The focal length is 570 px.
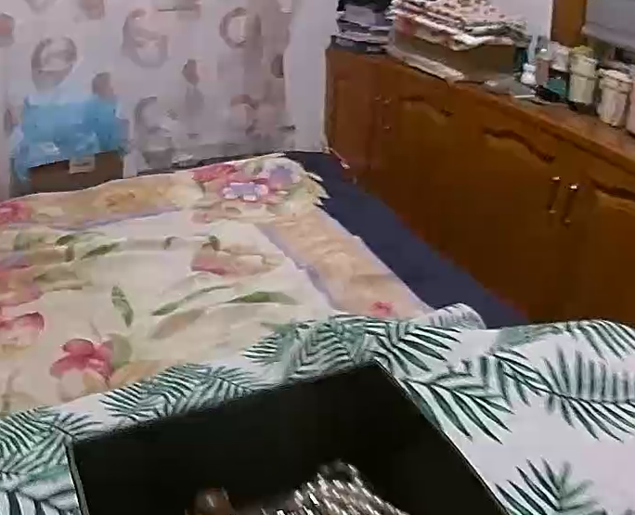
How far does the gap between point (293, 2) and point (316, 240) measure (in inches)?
50.43

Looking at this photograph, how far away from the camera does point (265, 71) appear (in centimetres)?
203.9

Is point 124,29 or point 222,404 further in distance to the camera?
point 124,29

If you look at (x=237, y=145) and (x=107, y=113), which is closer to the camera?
(x=107, y=113)

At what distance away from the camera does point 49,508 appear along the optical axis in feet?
0.684

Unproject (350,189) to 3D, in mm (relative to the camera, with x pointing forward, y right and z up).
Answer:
(1368, 82, 163)

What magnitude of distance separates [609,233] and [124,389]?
113.5cm

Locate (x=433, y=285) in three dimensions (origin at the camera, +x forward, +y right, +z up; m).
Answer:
(1.015, 0.207, -0.043)

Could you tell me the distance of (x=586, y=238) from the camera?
1313 millimetres

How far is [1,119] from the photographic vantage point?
1671 mm

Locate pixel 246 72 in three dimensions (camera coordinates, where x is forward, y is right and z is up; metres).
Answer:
(2.005, -0.226, 0.680)

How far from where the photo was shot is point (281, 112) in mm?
2133

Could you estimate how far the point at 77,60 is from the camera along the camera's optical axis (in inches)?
68.52

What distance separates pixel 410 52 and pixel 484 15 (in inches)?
11.35

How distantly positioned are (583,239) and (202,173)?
94.5 centimetres

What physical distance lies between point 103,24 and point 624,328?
71.87 inches

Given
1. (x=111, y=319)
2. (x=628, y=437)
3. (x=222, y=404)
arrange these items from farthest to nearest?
(x=111, y=319)
(x=628, y=437)
(x=222, y=404)

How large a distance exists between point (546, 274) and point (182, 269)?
0.965 metres

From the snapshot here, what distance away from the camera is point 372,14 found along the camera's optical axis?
1.961 meters

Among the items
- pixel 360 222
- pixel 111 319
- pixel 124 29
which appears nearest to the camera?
pixel 111 319

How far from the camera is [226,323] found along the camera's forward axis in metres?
0.842

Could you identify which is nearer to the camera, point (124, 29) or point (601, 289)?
point (601, 289)

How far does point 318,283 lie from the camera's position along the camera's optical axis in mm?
970
